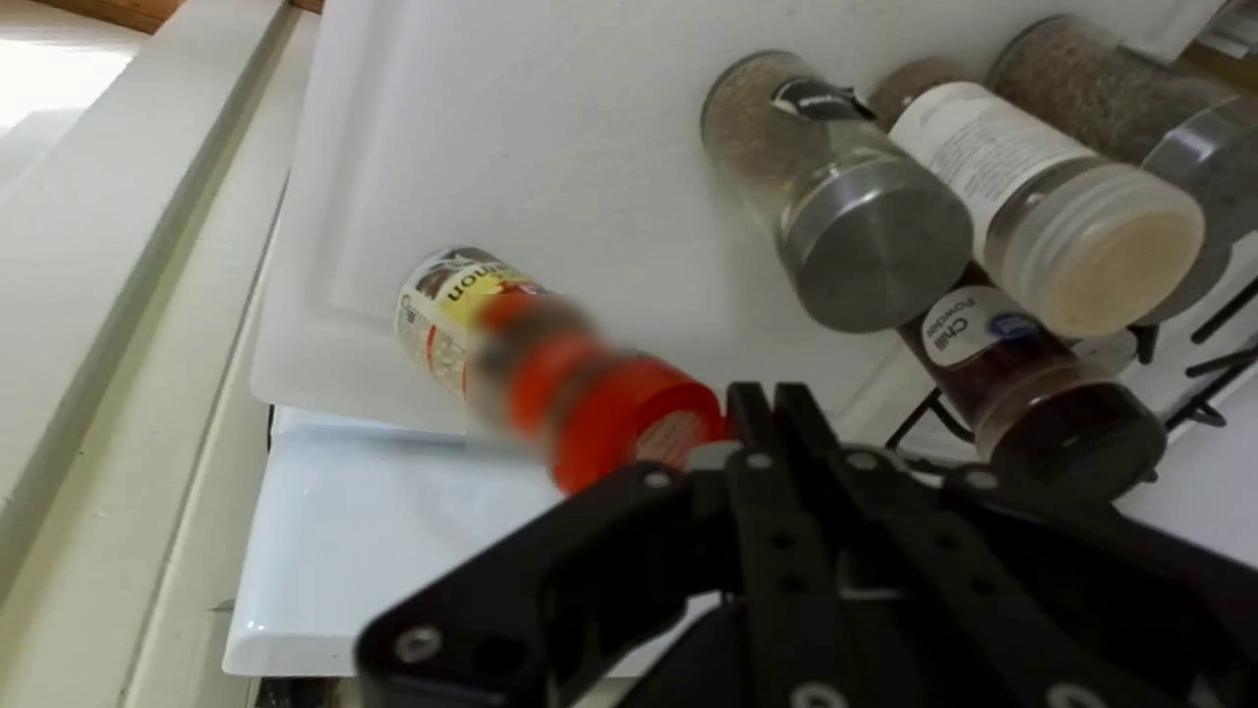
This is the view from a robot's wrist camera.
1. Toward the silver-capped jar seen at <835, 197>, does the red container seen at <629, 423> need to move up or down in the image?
up
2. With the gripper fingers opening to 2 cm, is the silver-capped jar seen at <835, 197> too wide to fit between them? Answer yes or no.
yes
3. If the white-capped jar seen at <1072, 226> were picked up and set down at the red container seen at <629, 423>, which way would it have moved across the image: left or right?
left
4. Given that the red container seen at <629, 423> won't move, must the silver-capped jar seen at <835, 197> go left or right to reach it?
left
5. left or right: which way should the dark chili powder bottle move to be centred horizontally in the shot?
left
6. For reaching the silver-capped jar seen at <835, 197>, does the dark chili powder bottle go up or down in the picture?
up
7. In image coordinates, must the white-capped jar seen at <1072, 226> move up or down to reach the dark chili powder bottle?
down
